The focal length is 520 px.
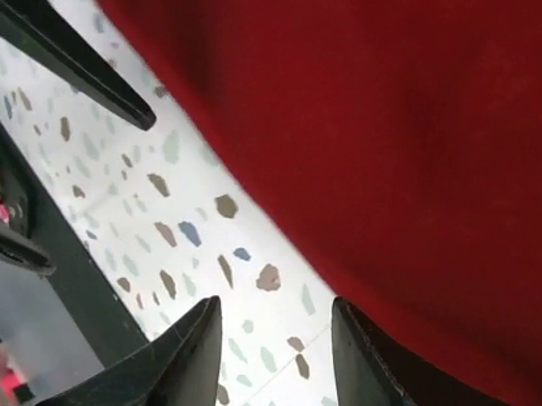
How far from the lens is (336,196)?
180mm

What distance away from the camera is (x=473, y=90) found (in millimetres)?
131

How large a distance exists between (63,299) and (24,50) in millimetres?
383

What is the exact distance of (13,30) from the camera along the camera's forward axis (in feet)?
0.459

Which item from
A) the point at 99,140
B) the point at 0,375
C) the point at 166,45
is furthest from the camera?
the point at 0,375

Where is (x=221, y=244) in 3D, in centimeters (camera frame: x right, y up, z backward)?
(-2.5, -2.1, -25.8)

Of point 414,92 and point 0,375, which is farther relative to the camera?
point 0,375

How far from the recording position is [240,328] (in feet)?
0.893

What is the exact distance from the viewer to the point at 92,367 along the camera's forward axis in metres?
0.497

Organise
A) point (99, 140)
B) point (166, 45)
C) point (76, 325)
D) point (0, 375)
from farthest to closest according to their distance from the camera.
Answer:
1. point (0, 375)
2. point (76, 325)
3. point (99, 140)
4. point (166, 45)

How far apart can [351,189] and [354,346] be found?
0.263ft

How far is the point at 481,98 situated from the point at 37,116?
338mm

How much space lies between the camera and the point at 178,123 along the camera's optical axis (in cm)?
24.9

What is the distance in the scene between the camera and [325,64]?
16.4cm

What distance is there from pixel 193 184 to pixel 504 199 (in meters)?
0.158

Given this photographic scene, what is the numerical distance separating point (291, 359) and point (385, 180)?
12.1 cm

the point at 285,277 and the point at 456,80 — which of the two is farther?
the point at 285,277

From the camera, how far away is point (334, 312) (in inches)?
5.44

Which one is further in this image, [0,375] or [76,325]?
[0,375]

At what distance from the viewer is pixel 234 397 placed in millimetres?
306

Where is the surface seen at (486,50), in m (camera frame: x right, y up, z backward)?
(0.052, 0.037, -0.125)

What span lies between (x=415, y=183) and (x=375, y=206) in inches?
0.73

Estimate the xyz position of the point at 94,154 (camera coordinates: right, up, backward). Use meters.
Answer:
(-0.112, 0.030, -0.331)
